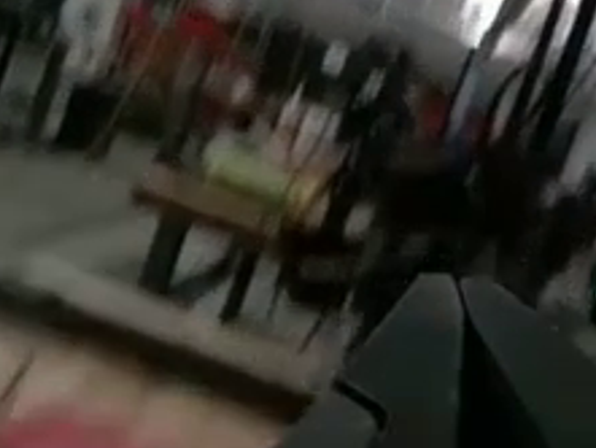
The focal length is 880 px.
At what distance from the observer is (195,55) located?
4.786 metres

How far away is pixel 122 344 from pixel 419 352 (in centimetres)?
81.3

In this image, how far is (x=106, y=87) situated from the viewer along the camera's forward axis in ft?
16.018

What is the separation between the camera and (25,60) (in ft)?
16.283

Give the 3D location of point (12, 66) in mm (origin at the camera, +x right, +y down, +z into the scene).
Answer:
(-1568, -879, 4977)

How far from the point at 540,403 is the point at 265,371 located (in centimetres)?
81.2

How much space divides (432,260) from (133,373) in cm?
33.3

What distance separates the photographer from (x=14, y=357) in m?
0.765

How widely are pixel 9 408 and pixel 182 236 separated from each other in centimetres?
127.9

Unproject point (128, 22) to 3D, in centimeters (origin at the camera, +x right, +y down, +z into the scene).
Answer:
(-92.1, -110.7, 486.2)

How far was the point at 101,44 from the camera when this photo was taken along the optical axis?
4889 millimetres

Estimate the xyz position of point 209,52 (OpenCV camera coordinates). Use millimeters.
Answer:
(-472, -932, 4775)

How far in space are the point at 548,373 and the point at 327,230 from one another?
59.5 cm

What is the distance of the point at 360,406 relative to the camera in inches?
2.85

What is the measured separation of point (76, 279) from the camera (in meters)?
0.981

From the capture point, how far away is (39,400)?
27.51 inches

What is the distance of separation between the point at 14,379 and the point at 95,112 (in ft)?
14.193

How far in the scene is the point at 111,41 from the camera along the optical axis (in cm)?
488.3
